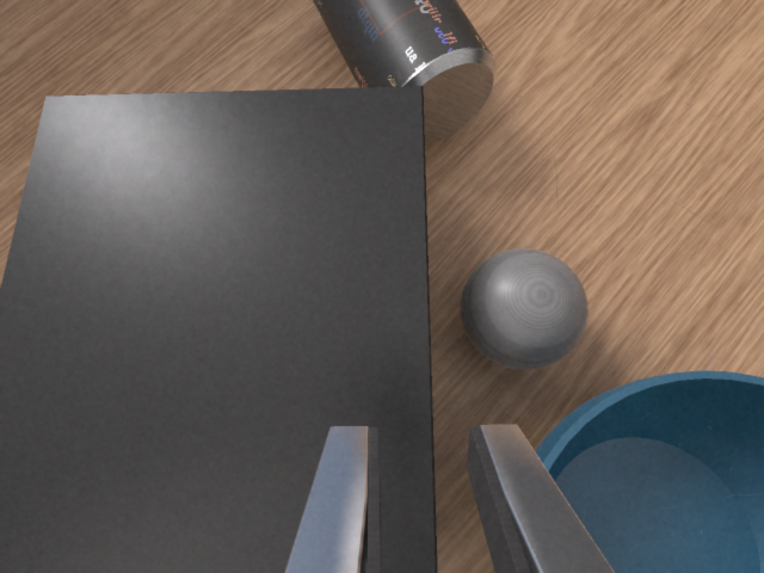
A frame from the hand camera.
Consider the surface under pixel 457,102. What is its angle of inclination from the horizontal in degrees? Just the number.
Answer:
90
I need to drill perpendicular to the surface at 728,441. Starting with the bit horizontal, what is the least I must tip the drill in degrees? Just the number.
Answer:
37
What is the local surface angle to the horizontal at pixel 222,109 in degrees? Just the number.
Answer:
0
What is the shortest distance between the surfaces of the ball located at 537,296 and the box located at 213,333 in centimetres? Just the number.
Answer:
1.8
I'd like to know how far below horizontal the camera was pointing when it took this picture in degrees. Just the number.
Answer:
75
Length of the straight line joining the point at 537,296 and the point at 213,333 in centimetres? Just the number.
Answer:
12.6
